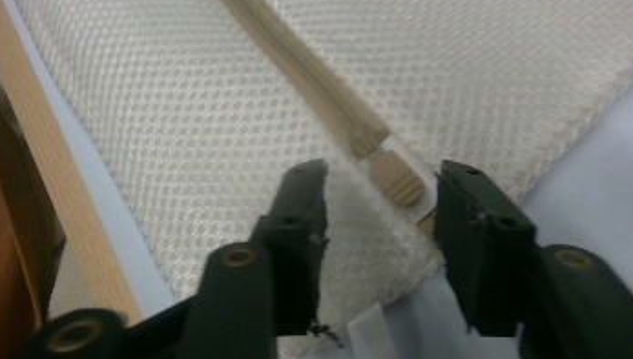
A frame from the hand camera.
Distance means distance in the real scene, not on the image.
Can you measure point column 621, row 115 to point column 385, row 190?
About 8.8 centimeters
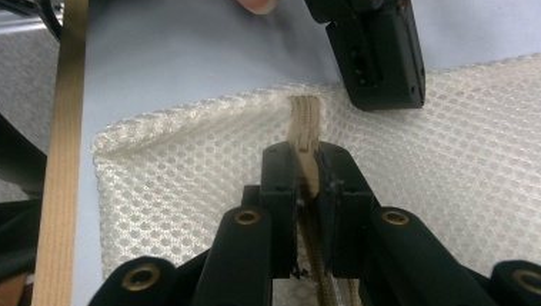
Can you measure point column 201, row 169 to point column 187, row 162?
About 0.5 centimeters
